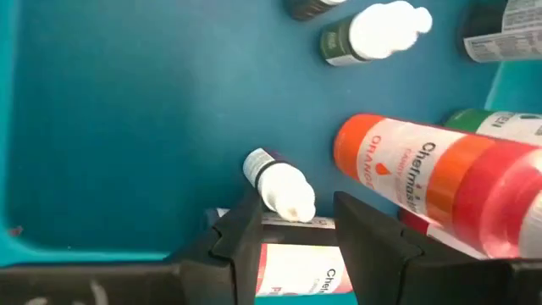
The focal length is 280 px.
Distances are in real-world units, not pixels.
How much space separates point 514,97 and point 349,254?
0.154 meters

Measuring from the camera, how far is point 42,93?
0.096 metres

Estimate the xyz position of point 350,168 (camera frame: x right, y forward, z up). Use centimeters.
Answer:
(3.7, 12.8, -0.7)

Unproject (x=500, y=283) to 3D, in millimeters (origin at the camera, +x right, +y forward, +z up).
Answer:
(31, 37, -18)

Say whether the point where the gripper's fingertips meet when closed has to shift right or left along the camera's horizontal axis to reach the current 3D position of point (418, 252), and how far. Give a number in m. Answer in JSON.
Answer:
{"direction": "right", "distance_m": 0.022}

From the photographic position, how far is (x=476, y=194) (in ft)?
0.246

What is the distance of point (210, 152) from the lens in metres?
0.120

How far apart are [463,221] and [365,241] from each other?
0.092ft

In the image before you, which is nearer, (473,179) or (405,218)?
(473,179)

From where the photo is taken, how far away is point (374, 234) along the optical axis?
7.1 cm

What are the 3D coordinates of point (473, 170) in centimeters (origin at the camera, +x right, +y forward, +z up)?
(5.8, 7.8, -0.5)

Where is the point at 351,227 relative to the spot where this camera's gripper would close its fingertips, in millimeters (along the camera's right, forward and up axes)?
(15, -22, -5)

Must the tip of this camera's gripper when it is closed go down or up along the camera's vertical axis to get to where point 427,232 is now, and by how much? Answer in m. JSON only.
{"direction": "down", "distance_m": 0.026}

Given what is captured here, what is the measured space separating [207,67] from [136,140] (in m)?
0.041

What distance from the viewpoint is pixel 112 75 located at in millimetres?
102

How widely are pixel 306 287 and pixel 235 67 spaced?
0.316 feet

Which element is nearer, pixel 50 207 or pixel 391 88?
pixel 50 207

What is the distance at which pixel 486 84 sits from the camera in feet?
0.532

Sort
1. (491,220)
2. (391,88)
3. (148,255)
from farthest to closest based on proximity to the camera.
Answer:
1. (391,88)
2. (148,255)
3. (491,220)

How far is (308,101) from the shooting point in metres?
0.129

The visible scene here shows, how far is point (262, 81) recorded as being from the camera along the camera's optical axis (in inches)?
4.74

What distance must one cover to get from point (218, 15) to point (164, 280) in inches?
4.04

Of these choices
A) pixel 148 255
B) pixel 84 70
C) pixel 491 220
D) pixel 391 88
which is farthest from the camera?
pixel 391 88

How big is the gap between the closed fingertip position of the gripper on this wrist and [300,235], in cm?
1.7

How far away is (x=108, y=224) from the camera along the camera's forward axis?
0.113 metres

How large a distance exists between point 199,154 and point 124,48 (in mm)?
49

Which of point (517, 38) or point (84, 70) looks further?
point (517, 38)
